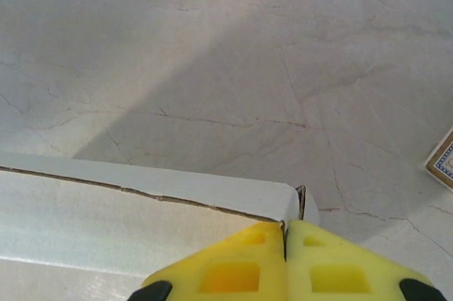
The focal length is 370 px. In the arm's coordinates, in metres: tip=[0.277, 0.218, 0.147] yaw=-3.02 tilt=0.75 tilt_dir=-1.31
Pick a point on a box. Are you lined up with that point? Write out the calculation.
Box: at (78, 230)
Spot straight below the gripper: (311, 223)
Error right in the picture ≈ -0.058 m
Error up in the picture ≈ 0.002 m
Picture right, in the arm's axes = (cos(yaw), sin(yaw)) = (cos(-3.02), sin(-3.02)) = (-0.993, -0.121)
Picture up, in the arm's axes = (-sin(yaw), cos(yaw)) = (0.121, -0.993)
Move = error right · picture right + error up · picture up = -0.058 · (-0.993, -0.121) + 0.002 · (0.121, -0.993) = (0.058, 0.005) m
Goal = tip + move = (0.277, 0.218) + (0.058, 0.005) = (0.335, 0.223) m
Distance to move = √(0.058² + 0.005²) = 0.058 m
Lined up (within 0.02 m)? 0.058 ≥ 0.02, so no
